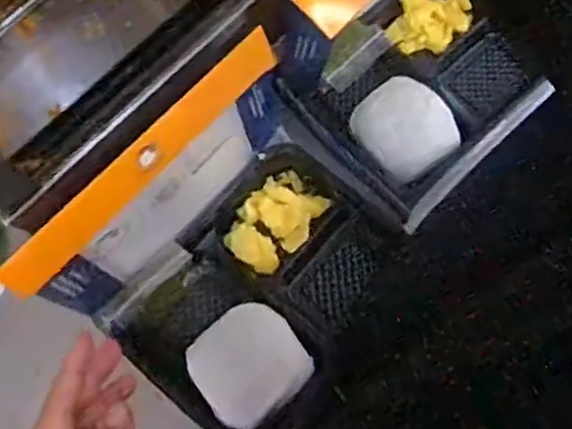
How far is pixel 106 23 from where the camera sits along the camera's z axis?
0.542m

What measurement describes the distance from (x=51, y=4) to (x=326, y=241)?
285 mm

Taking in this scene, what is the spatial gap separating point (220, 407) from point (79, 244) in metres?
0.181

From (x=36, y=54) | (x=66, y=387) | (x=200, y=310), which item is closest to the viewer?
(x=66, y=387)

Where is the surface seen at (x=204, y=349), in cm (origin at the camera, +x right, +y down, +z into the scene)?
(-6.2, 10.4, 57.4)

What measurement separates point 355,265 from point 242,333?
10.3 cm

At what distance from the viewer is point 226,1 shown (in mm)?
530

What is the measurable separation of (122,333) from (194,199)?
0.393 feet

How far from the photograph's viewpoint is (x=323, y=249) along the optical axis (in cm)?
60.0

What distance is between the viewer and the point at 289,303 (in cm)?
58.3

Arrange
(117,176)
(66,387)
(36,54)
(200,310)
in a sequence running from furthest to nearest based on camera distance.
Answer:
(200,310), (36,54), (117,176), (66,387)

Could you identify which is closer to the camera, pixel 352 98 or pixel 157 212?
pixel 157 212

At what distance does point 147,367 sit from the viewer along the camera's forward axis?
0.568 m

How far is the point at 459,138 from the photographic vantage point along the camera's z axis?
0.607 metres

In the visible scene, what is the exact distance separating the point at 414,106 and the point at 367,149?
2.31 inches

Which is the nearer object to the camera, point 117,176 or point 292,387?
point 117,176

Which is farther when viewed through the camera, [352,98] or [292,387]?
[352,98]

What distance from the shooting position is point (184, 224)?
1.948ft

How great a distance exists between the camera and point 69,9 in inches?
21.01

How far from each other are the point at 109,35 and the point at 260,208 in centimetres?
19.0

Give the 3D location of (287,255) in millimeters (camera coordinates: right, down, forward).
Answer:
(3, 34, 607)

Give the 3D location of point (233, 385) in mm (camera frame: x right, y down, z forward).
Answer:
(-39, 130, 561)

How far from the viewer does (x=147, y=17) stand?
0.543m
